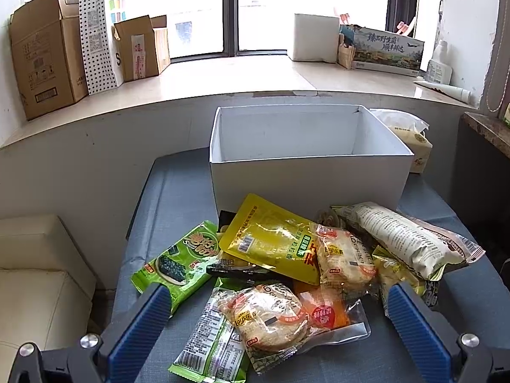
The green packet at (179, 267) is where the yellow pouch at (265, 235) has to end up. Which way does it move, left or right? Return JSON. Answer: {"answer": "left"}
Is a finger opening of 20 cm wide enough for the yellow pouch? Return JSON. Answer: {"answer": true}
